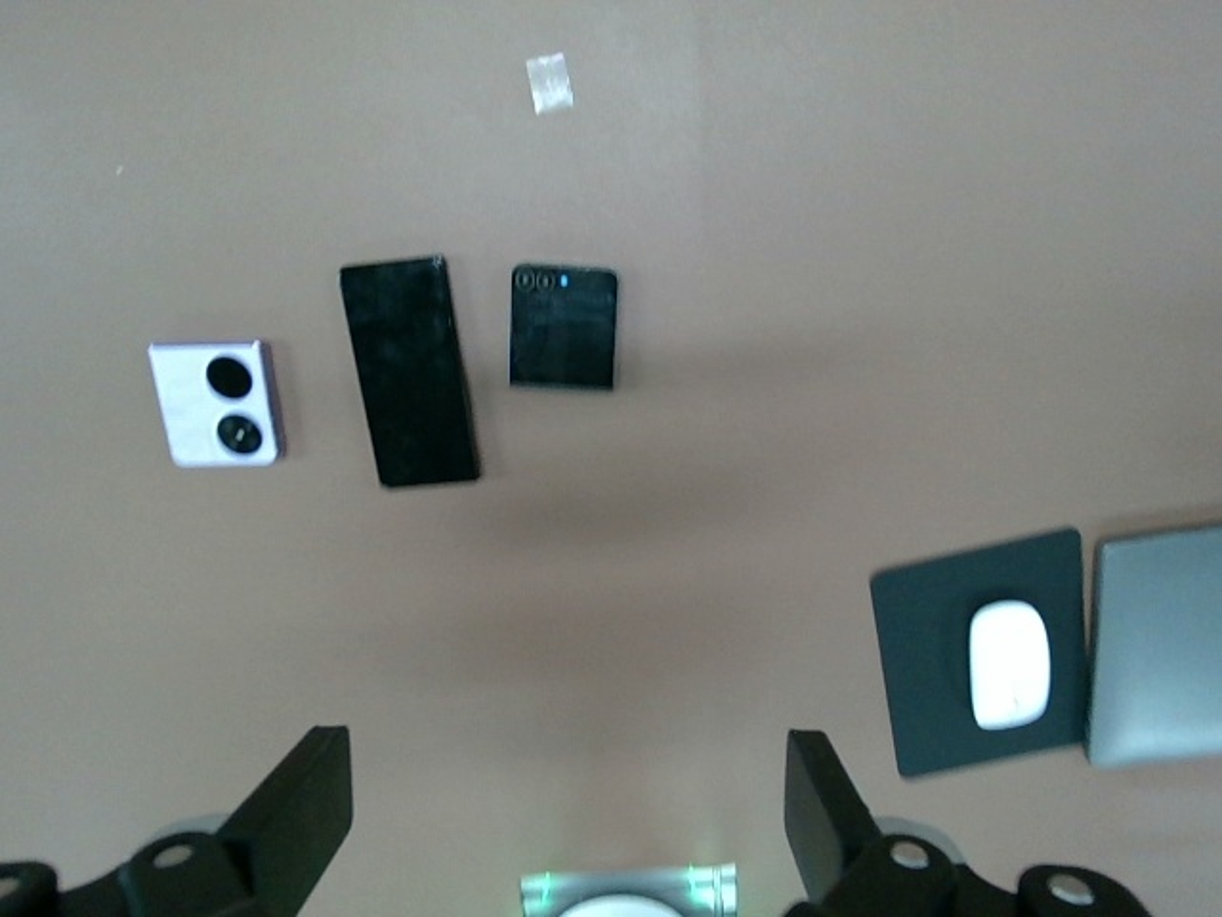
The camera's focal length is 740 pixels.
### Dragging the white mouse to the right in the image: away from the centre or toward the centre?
away from the centre

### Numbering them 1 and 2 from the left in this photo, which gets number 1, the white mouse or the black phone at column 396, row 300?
the black phone

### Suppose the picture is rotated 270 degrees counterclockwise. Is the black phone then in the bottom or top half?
top

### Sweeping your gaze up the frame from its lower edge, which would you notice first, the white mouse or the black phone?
the white mouse

